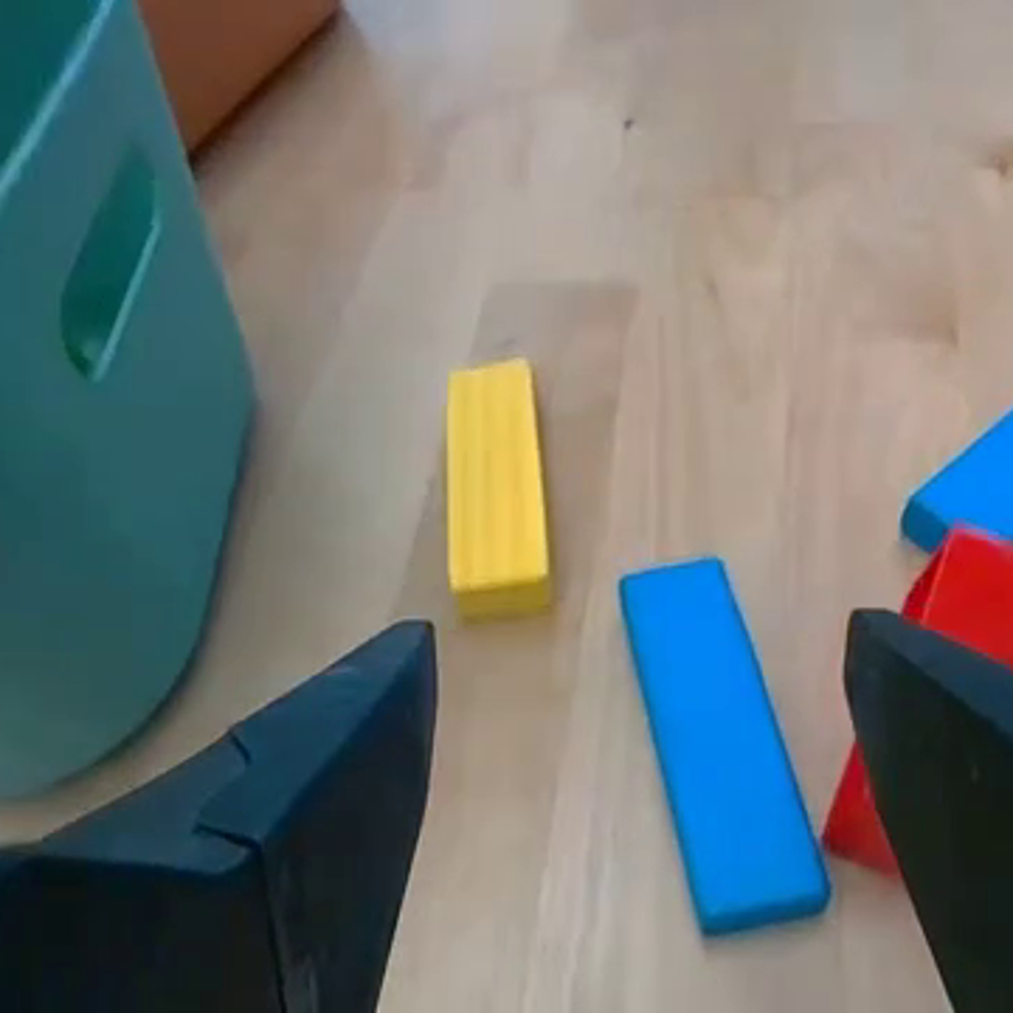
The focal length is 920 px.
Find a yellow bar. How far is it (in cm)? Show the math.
Position in the image: (496, 485)
Opposite edges: (446, 492), (547, 487)
Span in pixels = sqrt((547 - 446)^2 + (492 - 487)^2) = 101 px
Real span: about 2.5 cm
Depth = focal length * real span / span in pixels = 920 * 2.5 / 101 = 22.8 cm
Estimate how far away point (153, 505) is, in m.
0.20
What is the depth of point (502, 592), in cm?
21.4
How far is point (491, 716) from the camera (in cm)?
20.5
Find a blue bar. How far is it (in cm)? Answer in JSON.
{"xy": [721, 738], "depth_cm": 18.1}
